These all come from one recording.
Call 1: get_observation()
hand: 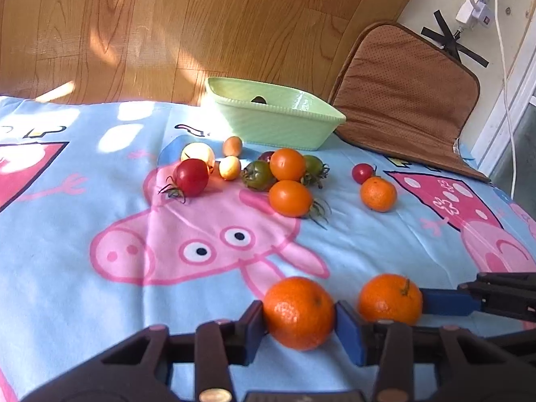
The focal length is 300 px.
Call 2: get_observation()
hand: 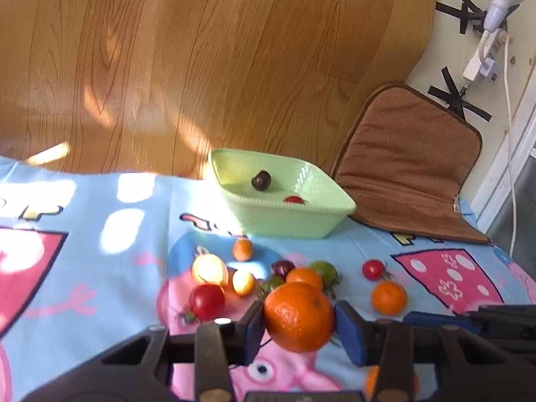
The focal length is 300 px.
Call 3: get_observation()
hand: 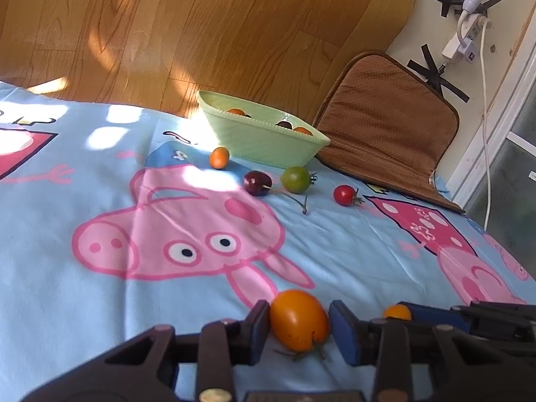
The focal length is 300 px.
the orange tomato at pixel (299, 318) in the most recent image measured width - 3 centimeters
